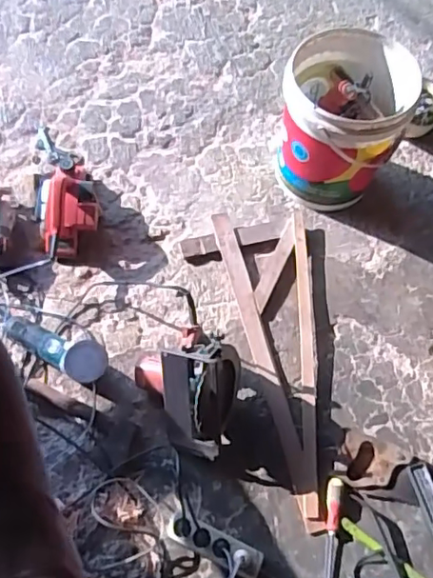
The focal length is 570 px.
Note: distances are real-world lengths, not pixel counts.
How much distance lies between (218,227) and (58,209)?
412 millimetres

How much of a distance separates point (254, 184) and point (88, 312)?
59.3cm

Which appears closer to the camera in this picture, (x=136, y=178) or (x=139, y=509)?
(x=139, y=509)

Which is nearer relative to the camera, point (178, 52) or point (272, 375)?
point (272, 375)

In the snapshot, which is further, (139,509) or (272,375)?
(272,375)

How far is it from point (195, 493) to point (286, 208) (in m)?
0.782

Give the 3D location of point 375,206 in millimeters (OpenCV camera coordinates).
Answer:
(437, -229, 1579)

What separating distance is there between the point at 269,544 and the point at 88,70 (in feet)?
4.606

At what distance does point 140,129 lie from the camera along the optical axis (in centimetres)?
166.6

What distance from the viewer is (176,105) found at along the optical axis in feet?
5.622

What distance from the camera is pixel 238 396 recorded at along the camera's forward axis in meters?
1.334

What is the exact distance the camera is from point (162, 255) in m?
1.486

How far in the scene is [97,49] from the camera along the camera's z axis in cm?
176.0

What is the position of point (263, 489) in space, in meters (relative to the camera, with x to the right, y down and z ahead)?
(0.101, 0.437, 1.244)

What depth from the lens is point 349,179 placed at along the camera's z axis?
1480mm

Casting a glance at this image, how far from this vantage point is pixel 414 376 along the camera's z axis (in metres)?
1.394

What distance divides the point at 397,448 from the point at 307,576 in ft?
1.127

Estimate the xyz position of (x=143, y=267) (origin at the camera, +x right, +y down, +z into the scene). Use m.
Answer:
(-0.192, -0.057, 1.475)

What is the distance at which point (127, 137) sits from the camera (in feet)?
5.424

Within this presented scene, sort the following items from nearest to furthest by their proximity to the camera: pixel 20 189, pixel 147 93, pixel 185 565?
1. pixel 185 565
2. pixel 20 189
3. pixel 147 93

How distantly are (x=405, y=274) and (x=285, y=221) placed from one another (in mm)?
342

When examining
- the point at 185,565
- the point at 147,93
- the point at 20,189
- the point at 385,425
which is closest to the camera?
the point at 185,565

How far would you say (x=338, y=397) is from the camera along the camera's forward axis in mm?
1355
